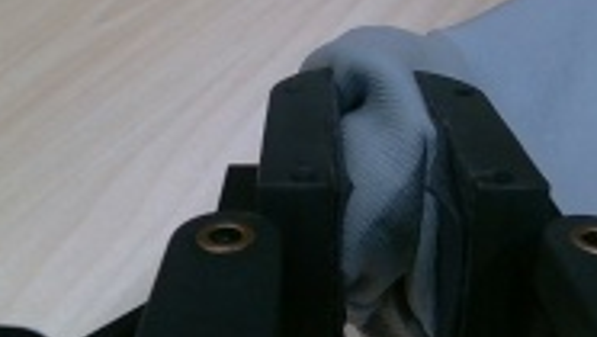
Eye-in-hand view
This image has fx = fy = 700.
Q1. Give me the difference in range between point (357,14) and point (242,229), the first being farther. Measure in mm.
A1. 192

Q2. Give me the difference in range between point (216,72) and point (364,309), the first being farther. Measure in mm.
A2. 157

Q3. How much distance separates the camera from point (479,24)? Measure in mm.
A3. 246

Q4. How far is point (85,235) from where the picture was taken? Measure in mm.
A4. 233

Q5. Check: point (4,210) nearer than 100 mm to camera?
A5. nope

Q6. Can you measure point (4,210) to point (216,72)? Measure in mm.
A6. 87

